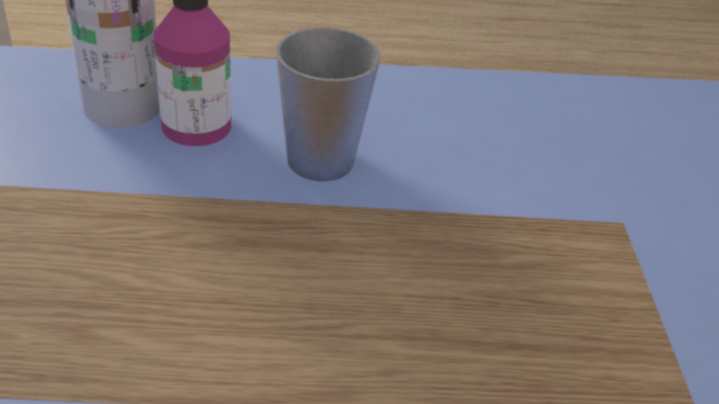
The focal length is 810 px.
> At what distance from the camera does the surface at (237, 56) appear, in mm? Leave out the unit.
2172
> Next, the distance between the cup at (324, 103) and the surface at (237, 56). (in mm) Leave out the unit.
1572
> Checking: how far is the bottle at (193, 69) from my camera right now, in mm? Leave out the unit.
697
> How far off is the cup at (324, 103) from whoever took this picture, in mm? Leave out the unit.
661
> how much behind the surface at (598, 323) is the surface at (471, 148)
(in mm) Leave out the unit.
162
> How much more remote from the camera is the surface at (420, 51) than the surface at (75, 76), in mm? Leave out the unit.
1455
